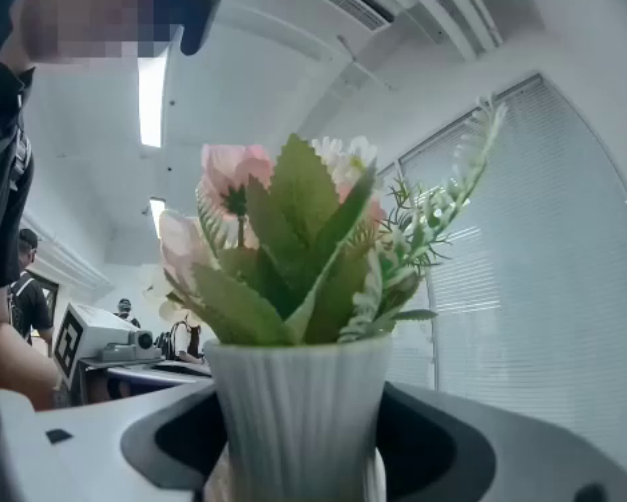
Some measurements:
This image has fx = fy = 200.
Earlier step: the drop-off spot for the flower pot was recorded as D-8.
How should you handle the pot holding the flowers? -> Grip the pot gently around its sides and keep it upright, without squeezing the leaves or petals.
Which would the camera see as farther away: point (x=353, y=130) or point (x=199, y=269)? Reply in plain English. -> Point (x=353, y=130) is the more distant one.
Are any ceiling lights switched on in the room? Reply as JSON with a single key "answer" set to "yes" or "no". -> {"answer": "yes"}
The white ribbed vase at (x=297, y=450) is less than 0.9 inches from camera, true? Yes or no? -> No
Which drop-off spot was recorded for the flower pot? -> Spot D-8
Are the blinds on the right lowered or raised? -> The blinds are lowered.
